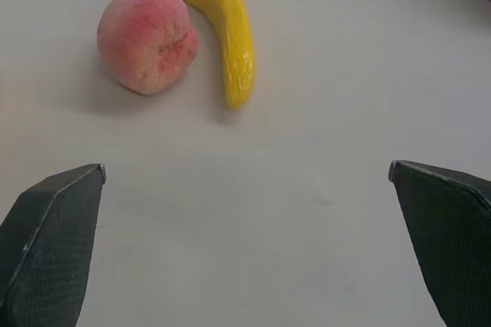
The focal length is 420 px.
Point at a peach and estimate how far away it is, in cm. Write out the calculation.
Position in the image: (147, 37)
Opposite edges: (112, 2), (183, 73)
Size in pixels = √((183 − 112)² + (73 − 2)²) = 100 px
Real size ≈ 5.3 cm
Distance = focal length × real size ÷ size in pixels = 420 × 5.3 ÷ 100 = 22.3 cm
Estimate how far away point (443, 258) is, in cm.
8.0
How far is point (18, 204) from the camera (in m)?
0.071
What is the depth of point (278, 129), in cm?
23.2
